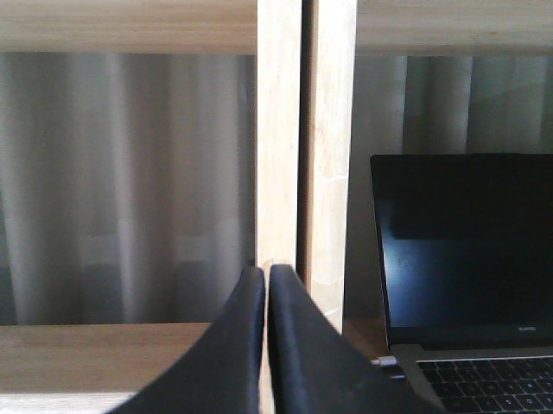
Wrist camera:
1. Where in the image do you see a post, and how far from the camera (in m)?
(331, 148), 0.21 m
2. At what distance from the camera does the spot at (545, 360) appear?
About 0.41 m
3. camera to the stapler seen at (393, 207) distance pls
Not found
